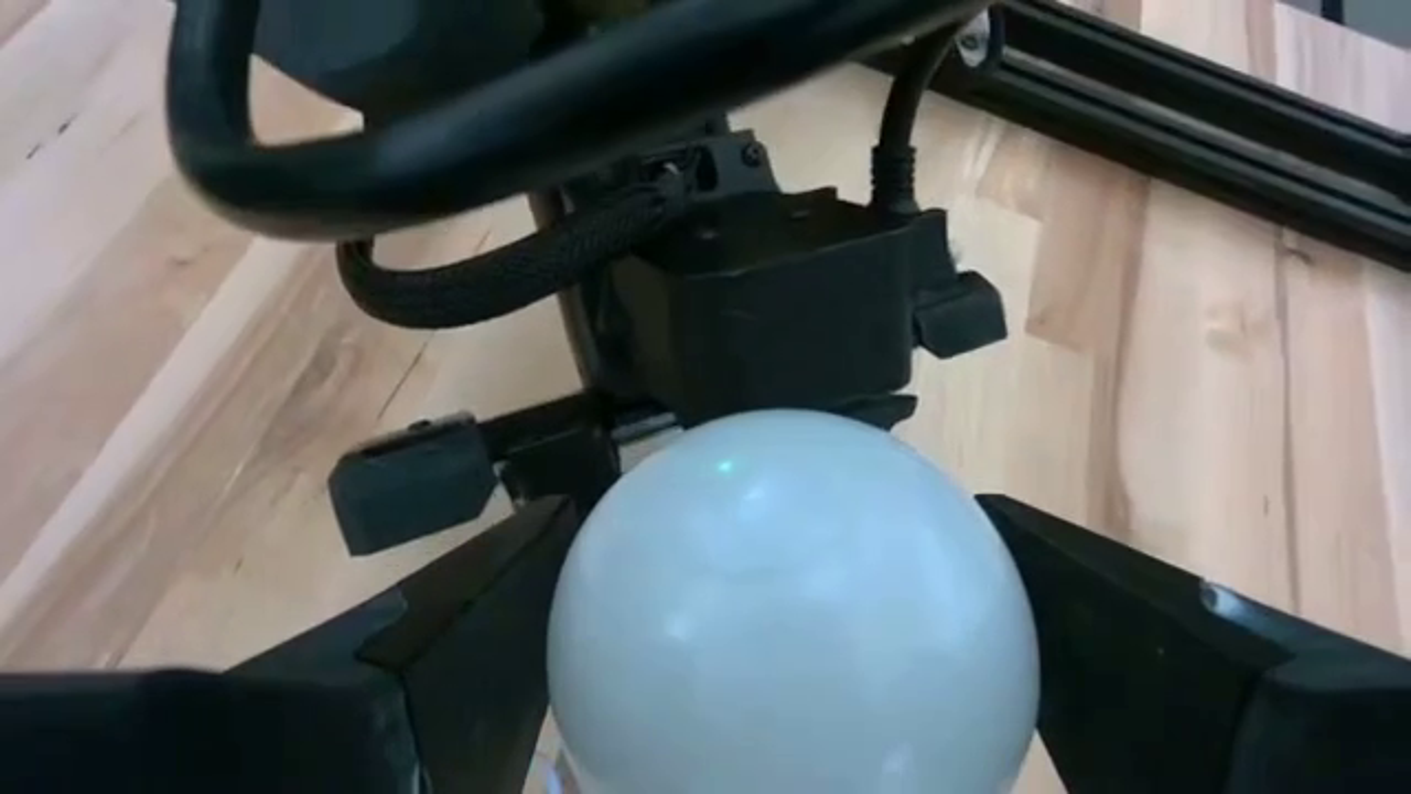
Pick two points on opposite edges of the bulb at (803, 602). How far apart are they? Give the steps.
Physical size ≈ 5.9 cm
Edge pixels: (554, 602), (1026, 602)
Size in the image = 1026 − 554 = 472 px
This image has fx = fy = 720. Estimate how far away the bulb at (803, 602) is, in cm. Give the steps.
Distance from the camera = focal length × physical size / size in the image = 720 × 5.9 / 472 = 9.0 cm
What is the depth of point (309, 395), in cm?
24.9
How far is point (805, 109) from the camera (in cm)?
33.7
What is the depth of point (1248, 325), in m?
0.33
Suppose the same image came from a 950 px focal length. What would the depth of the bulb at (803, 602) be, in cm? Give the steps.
Distance from the camera = focal length × physical size / size in the image = 950 × 5.9 / 472 = 11.9 cm
